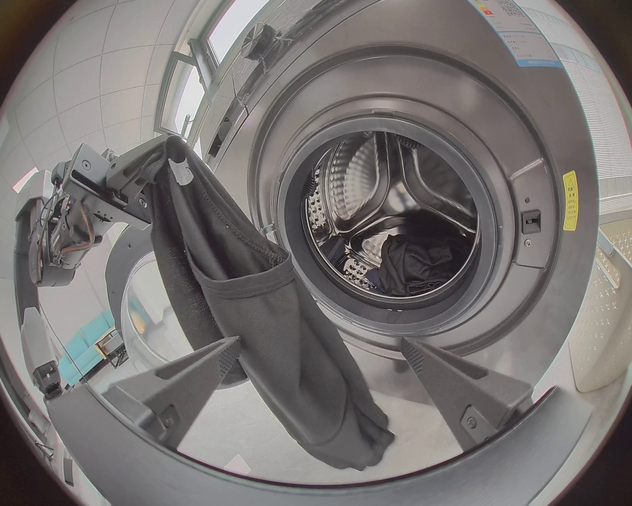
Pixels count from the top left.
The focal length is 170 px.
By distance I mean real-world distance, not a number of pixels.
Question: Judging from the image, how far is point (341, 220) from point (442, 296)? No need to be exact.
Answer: I get 40 centimeters.

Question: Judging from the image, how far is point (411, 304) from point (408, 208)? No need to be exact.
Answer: I get 25 centimeters.

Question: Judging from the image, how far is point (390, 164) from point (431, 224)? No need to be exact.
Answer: I get 18 centimeters.

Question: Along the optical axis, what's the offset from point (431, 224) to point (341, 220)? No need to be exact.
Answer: The gap is 18 centimeters.

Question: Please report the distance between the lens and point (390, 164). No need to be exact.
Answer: 38 centimeters.

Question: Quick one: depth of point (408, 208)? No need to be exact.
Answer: It's about 40 centimeters away.

